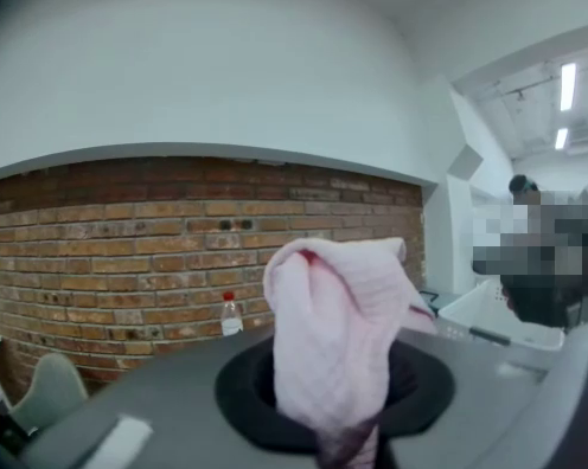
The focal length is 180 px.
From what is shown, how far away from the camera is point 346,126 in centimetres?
61.7

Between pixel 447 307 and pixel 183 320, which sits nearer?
pixel 447 307

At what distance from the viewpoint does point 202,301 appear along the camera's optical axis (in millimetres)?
577

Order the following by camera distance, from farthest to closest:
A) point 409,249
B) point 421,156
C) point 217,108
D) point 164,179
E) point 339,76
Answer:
point 409,249 → point 421,156 → point 339,76 → point 164,179 → point 217,108

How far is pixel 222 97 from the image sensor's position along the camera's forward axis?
0.47 metres

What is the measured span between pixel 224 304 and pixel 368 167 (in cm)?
73.7

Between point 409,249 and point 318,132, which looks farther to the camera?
point 409,249

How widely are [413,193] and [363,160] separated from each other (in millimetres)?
560

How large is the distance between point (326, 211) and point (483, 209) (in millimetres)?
2327

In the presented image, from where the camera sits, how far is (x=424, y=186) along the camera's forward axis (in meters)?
0.95

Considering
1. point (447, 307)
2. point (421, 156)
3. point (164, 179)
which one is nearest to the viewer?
point (447, 307)

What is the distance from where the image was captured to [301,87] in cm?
55.5

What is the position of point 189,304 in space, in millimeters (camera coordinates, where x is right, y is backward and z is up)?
(-360, -562, -237)

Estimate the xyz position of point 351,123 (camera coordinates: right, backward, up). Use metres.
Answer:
(0.220, -0.625, 0.452)

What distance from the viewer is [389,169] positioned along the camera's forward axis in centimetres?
69.1

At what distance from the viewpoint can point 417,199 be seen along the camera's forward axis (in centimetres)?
96.0

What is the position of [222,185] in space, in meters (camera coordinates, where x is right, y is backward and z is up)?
(-0.252, -0.604, 0.168)

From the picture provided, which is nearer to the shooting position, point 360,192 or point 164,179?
point 164,179

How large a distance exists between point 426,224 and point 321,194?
78.4 centimetres

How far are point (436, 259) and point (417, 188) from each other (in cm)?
48.4

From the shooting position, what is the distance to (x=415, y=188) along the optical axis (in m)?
0.95

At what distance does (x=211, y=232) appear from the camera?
594 mm

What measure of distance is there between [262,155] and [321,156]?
0.666ft
